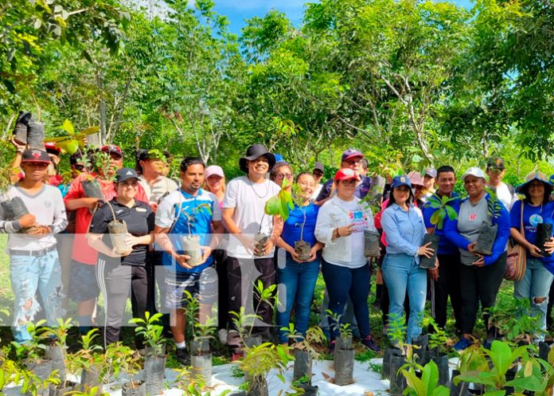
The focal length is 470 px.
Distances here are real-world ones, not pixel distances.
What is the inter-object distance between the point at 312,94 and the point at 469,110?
25.4 feet

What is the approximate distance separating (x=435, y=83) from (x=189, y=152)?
47.1 feet

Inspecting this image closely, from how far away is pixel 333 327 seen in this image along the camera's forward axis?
13.0 ft

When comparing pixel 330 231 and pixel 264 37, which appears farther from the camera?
pixel 264 37

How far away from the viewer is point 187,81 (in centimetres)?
1645

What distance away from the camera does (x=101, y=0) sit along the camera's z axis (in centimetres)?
363

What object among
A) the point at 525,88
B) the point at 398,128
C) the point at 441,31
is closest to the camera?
the point at 525,88

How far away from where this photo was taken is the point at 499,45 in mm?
6527

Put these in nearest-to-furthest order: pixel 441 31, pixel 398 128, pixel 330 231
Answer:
pixel 330 231
pixel 441 31
pixel 398 128

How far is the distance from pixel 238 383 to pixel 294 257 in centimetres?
104

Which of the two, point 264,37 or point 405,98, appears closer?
point 405,98

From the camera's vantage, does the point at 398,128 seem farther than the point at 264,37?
No

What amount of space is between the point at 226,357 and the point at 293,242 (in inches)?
42.5

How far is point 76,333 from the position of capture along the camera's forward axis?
414 cm

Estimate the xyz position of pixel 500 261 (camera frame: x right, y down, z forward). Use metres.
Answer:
(1.82, 0.52, 3.79)

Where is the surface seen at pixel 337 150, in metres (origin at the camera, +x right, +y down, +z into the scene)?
(4.11, -3.21, 31.86)

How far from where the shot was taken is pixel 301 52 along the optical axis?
1609 centimetres

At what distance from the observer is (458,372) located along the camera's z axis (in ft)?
8.38

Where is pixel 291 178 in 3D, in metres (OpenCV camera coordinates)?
(0.13, -0.17, 4.07)

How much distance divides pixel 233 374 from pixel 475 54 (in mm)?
5869

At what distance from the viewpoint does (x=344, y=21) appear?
480 inches

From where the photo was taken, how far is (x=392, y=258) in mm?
3768

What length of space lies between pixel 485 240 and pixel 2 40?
3811 mm
